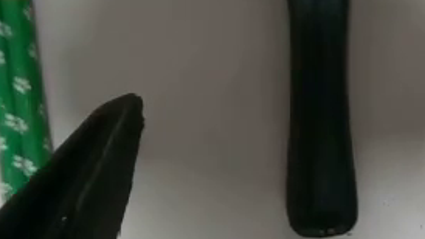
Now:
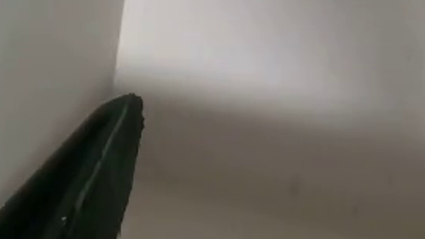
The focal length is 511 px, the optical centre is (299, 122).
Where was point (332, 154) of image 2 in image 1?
out of view
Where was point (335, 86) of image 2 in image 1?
out of view
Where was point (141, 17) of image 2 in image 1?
out of view
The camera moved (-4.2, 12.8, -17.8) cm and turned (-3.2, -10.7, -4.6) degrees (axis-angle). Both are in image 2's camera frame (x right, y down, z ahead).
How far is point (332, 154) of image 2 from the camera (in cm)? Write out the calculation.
Match in image 1: out of view, so can't triangulate
Estimated depth ≈ 37.1 cm
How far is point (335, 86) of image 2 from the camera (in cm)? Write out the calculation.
Match in image 1: out of view, so can't triangulate
Estimated depth ≈ 36.2 cm
